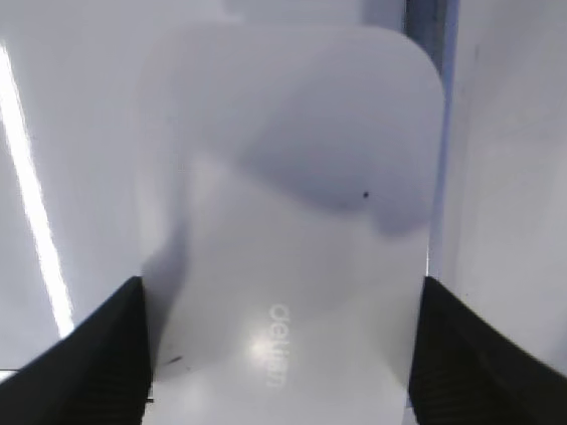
In camera coordinates, the surface at column 299, row 239 has a depth of 4.1 inches.
Of the surface at column 384, row 238 and the surface at column 118, row 260, the one nearer the lens is the surface at column 384, row 238.
The depth of the surface at column 528, row 59 is 7.6 inches.
The surface at column 255, row 105 sits 3.8 inches from the camera.
The scene depth at the surface at column 5, row 32 is 7.7 inches.
The distance between the lens and the surface at column 481, row 180 is 8.4 inches.
